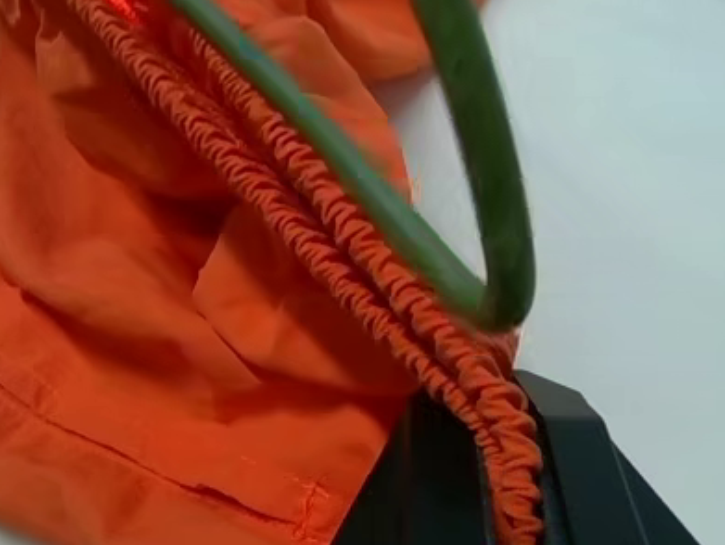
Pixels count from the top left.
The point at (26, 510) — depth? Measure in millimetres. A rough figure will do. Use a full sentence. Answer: The point at (26, 510) lies at roughly 142 mm from the camera.
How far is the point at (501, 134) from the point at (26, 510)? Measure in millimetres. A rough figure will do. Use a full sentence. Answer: The distance separating the point at (501, 134) and the point at (26, 510) is roughly 125 mm.
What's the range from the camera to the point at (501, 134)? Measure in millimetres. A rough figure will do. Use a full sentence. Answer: From the lens, the point at (501, 134) is about 60 mm away.
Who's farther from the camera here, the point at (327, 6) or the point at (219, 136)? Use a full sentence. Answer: In this photo, of the point at (327, 6) and the point at (219, 136), the more distant one is the point at (327, 6).
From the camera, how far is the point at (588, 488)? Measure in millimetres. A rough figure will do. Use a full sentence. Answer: Looking through the camera, the point at (588, 488) is about 63 mm away.
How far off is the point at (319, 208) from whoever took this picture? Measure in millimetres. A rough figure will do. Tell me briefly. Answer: The point at (319, 208) is at a depth of 82 mm.
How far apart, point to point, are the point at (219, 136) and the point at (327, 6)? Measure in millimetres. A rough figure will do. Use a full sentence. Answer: distance from the point at (219, 136) to the point at (327, 6) is roughly 134 mm
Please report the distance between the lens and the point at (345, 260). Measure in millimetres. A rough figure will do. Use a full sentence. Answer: Seen from the camera, the point at (345, 260) lies at a depth of 81 mm.
